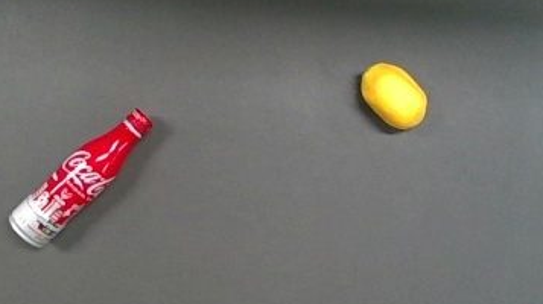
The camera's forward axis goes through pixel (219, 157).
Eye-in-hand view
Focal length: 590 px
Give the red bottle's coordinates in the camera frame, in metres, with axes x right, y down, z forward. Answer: (-0.146, 0.015, 0.656)
